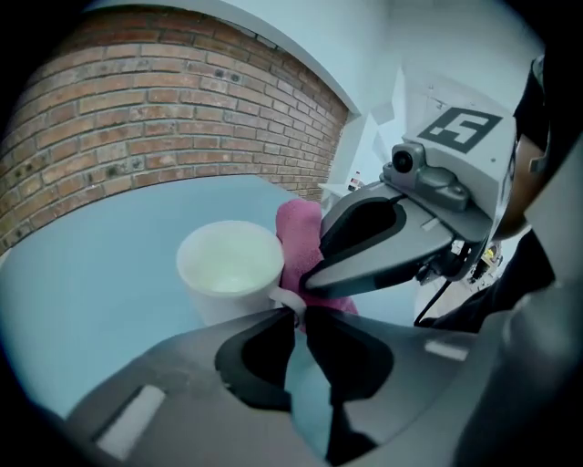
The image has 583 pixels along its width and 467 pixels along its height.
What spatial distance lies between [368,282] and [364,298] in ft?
0.55

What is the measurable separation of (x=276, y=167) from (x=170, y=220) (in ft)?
2.20

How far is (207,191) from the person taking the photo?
1.289 ft

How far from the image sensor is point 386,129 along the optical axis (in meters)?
1.18

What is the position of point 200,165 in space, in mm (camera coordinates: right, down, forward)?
(-382, -291, 465)

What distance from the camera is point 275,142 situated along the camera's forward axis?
2.184 ft

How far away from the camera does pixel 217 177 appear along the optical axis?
0.53m

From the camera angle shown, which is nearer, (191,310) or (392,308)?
(191,310)

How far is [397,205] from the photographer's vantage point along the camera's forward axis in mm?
85

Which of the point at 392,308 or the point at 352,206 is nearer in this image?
the point at 352,206

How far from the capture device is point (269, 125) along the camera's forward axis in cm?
57.8

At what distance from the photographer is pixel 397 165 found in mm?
85

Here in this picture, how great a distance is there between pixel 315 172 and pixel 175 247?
1121 millimetres

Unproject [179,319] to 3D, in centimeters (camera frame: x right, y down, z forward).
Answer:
(-12.9, 9.4, 11.5)

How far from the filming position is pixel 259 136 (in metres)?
0.58

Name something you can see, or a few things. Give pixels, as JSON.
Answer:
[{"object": "mug", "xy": [230, 265]}]

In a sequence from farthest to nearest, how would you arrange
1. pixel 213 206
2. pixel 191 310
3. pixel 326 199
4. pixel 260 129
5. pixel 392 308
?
pixel 326 199 > pixel 260 129 > pixel 213 206 > pixel 392 308 > pixel 191 310

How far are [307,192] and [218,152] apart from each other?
801 mm
